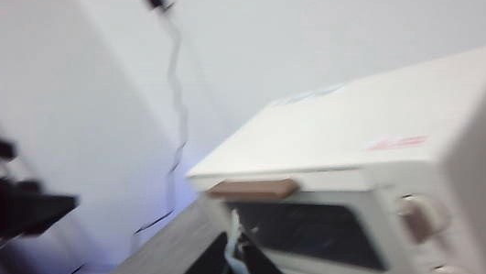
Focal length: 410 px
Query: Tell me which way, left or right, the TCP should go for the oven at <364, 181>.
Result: right
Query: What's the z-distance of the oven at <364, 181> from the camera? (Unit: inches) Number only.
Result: 13.5
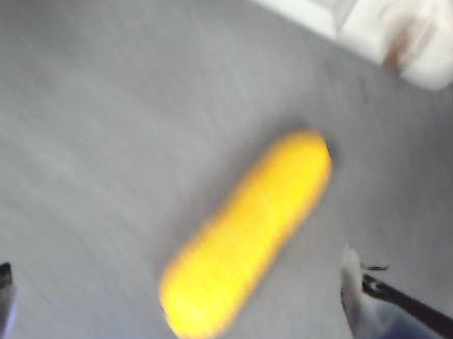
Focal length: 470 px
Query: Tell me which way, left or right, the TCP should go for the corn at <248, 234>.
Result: right
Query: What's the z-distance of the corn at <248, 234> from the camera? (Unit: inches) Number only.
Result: 10.0
